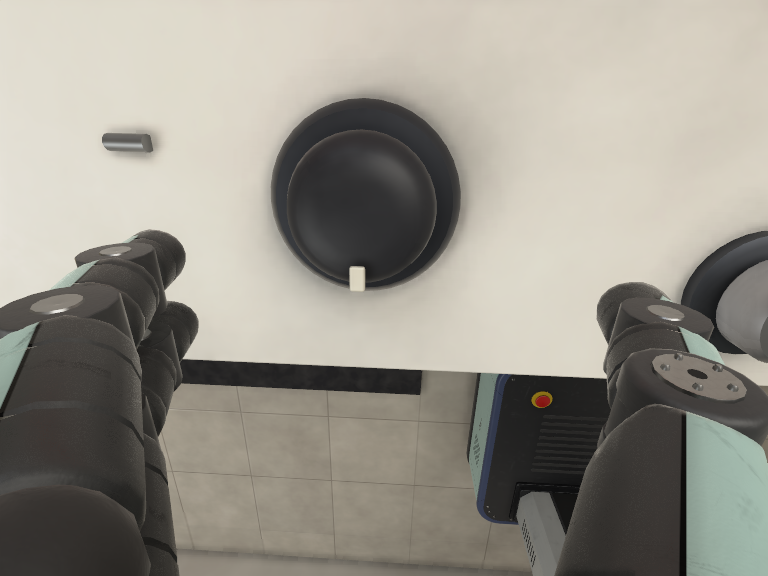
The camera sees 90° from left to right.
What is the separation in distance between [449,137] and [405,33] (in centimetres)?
5.5

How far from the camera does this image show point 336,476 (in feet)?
4.61

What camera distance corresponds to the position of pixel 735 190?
0.713 feet

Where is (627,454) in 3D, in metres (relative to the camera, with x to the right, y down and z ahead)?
(0.044, 0.030, 0.069)

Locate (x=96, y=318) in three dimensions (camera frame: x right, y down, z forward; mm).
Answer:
(-61, 6, 82)

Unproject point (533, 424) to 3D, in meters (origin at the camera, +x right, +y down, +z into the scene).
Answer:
(0.363, 0.332, 0.937)

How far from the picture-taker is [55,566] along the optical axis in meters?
0.04

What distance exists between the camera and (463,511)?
1442 millimetres

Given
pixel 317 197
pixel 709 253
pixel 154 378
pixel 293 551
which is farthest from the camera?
pixel 293 551

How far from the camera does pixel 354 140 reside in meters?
0.18

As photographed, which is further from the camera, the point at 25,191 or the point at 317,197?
the point at 25,191

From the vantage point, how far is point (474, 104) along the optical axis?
207 millimetres

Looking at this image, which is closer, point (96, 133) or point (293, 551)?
point (96, 133)

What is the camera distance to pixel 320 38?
199 millimetres

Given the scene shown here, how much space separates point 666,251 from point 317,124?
217 mm

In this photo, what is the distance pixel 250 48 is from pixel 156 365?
0.557 ft

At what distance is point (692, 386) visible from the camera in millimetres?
80

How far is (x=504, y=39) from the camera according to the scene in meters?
0.20

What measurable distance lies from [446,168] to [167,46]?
16.1 centimetres

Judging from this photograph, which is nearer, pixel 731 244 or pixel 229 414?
pixel 731 244

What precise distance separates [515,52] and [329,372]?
1103 mm

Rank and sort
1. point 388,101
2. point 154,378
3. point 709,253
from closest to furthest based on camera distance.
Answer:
point 154,378
point 388,101
point 709,253

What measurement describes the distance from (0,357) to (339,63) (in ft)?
0.63
